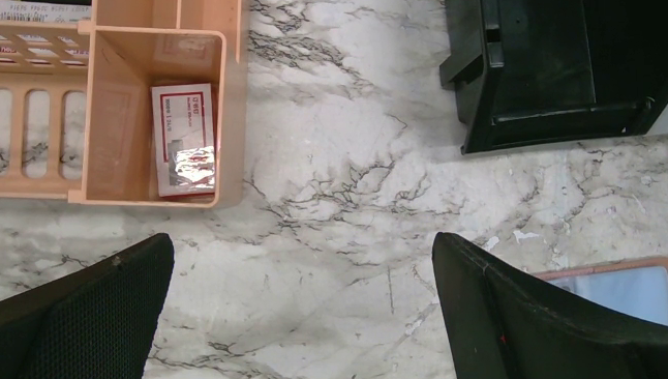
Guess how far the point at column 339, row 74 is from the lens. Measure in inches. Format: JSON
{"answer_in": 12.0}
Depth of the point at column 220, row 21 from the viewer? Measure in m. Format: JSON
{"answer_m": 0.285}
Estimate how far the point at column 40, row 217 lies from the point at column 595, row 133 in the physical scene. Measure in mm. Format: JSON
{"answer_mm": 363}
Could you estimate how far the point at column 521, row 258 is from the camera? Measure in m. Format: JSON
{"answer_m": 0.311}
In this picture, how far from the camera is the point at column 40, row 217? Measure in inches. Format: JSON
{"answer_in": 11.3}
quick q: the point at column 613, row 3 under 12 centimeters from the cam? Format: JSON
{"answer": false}
